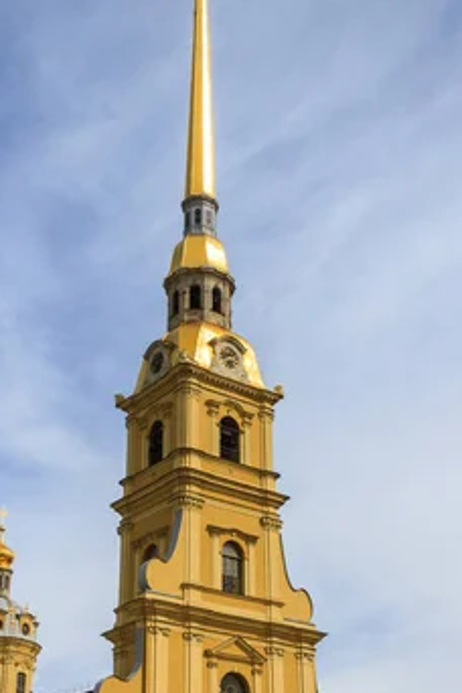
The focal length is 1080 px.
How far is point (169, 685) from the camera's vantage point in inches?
1507

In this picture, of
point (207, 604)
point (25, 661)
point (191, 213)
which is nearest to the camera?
point (207, 604)

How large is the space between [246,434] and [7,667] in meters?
28.9

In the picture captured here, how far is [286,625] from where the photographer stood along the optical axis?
4255 cm

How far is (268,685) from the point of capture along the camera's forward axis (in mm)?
41087

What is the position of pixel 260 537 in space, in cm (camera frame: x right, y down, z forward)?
(123, 797, 4435)

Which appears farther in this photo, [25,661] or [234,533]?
[25,661]

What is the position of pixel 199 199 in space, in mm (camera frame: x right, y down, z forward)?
(-1536, -7058, 52928)

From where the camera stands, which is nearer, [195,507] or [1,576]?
[195,507]

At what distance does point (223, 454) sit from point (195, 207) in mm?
13510

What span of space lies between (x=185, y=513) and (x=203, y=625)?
4.48 metres

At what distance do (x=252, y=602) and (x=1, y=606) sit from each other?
99.1ft

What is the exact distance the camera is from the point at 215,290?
5028 cm

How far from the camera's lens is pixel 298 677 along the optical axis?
42.2 metres

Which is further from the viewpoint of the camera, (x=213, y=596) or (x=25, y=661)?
(x=25, y=661)

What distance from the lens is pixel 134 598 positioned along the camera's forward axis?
39.7 metres

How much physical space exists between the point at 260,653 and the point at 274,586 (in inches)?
122

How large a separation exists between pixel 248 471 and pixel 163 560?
6004mm

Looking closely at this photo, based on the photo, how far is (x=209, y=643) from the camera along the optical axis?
40259mm

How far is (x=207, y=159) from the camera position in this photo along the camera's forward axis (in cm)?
5417

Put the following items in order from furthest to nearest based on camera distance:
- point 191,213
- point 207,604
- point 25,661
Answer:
point 25,661 > point 191,213 > point 207,604

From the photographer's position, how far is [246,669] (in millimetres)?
40938

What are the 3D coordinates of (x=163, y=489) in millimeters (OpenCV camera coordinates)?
(-2780, 5849, 43686)
